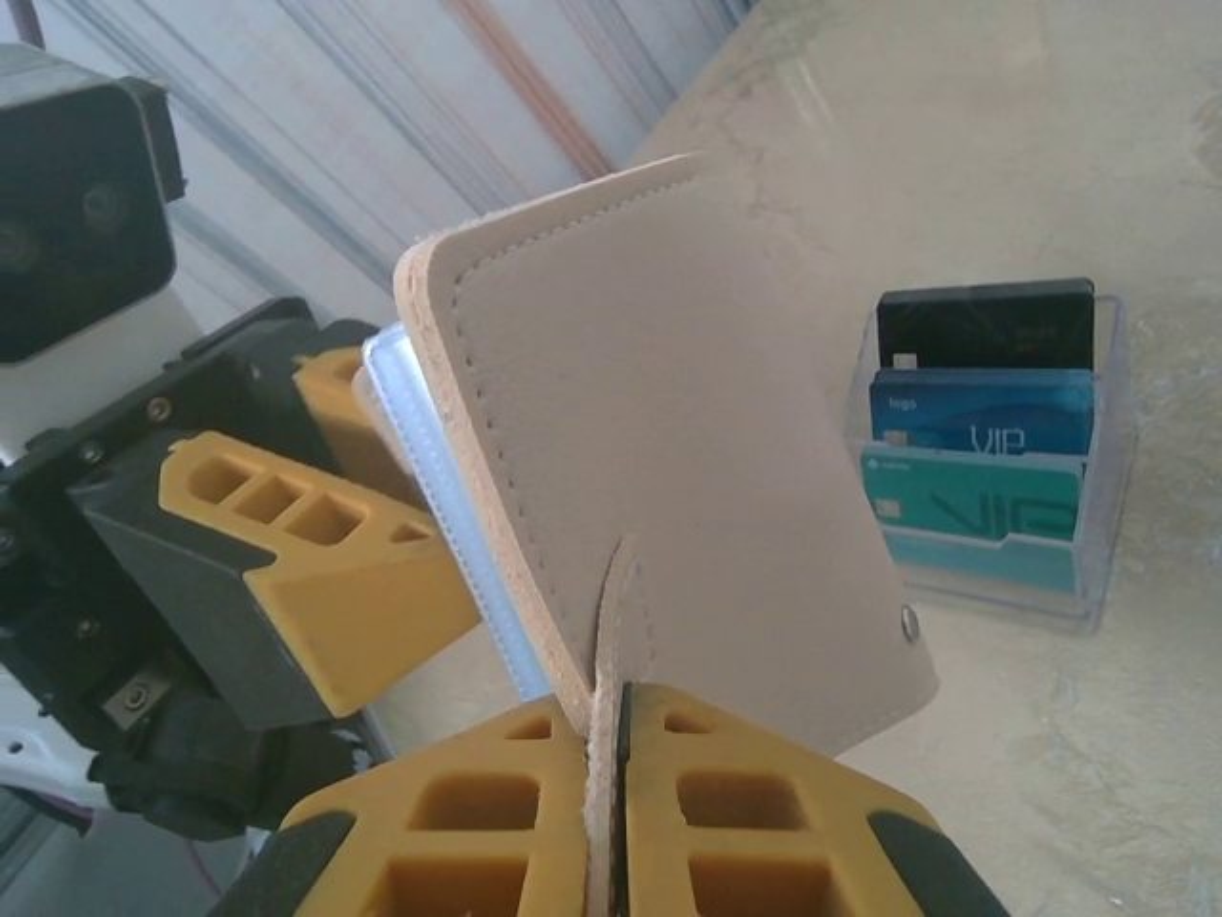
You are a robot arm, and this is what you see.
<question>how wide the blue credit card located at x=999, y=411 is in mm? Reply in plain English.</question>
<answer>Roughly 34 millimetres.</answer>
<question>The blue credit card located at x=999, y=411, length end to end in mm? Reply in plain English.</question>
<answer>Probably 87 millimetres.</answer>
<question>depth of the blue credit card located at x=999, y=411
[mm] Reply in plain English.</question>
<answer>I'd say 304 millimetres.</answer>
